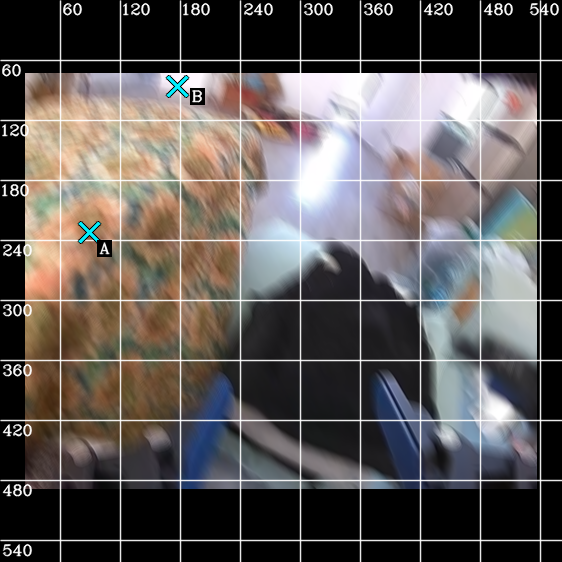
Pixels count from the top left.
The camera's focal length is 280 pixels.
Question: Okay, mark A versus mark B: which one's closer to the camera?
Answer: mark A

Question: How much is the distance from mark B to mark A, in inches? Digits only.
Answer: 148.5

